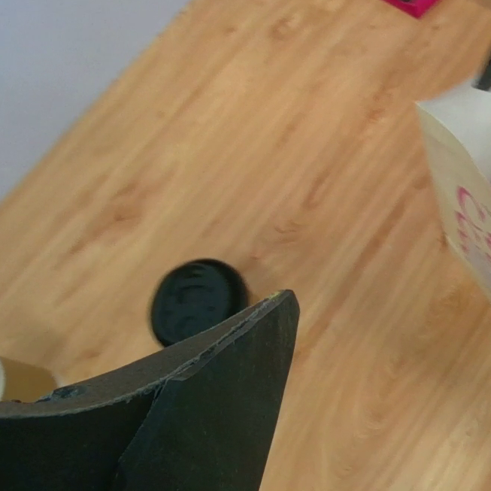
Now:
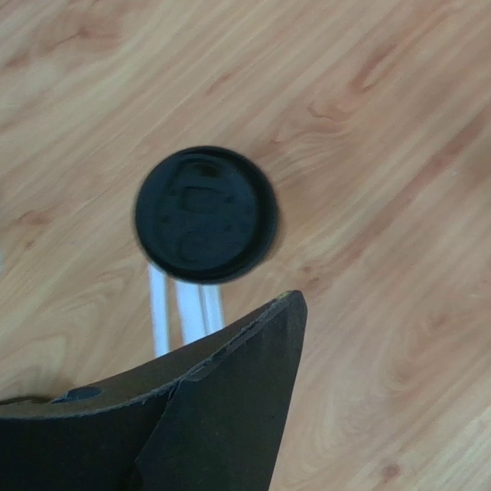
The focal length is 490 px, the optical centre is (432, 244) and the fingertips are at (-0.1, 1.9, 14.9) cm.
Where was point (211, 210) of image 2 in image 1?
[198, 300]
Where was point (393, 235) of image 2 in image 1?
[351, 304]
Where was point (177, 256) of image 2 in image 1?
[177, 336]
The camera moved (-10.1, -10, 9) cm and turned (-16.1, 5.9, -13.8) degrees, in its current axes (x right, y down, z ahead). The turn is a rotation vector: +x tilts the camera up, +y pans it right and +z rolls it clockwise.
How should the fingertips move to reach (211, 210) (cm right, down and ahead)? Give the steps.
Match in image 1: (198, 300)
Lens distortion: small
Without the rotation = (198, 300) rotated by (16.1, -5.9, 13.8) degrees = (136, 92)
Shift in y = 92 - 210 = -118 px
Pixels from centre = 92 - 244 = -152 px
Depth = (focal length * move down - pixels from centre * move ahead) / shift = (490 * (-10) - (-152) * 9) / (-118) = (-4900 - (-1368)) / (-118) = -3532 / (-118) = 29.9 cm
Right of the camera = (x - centre x) * depth / focal length = (211 - 432) * 29.9 / 490 = -13.5 cm
Down from the camera = (y - centre y) * depth / focal length = (210 - 244) * 29.9 / 490 = -2.1 cm
From the fingertips = (right, down, depth) - fingertips = (-13.5, -2.1, 29.9) - (-0.1, 1.9, 14.9) = (-13.4, -4.0, 15.0) cm
Between the fingers? no
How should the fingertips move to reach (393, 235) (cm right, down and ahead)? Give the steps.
Match in image 1: (351, 304)
Lens distortion: small
Without the rotation = (351, 304) rotated by (16.1, -5.9, 13.8) degrees = (301, 138)
Shift in y = 138 - 235 = -97 px
Pixels from centre = 138 - 244 = -106 px
Depth = (focal length * move down - pixels from centre * move ahead) / shift = (490 * (-10) - (-106) * 9) / (-97) = (-4900 - (-954)) / (-97) = -3946 / (-97) = 40.7 cm
Right of the camera = (x - centre x) * depth / focal length = (393 - 432) * 40.7 / 490 = -3.2 cm
Down from the camera = (y - centre y) * depth / focal length = (235 - 244) * 40.7 / 490 = -0.7 cm
From the fingertips = (right, down, depth) - fingertips = (-3.2, -0.7, 40.7) - (-0.1, 1.9, 14.9) = (-3.1, -2.6, 25.8) cm
Between the fingers? no
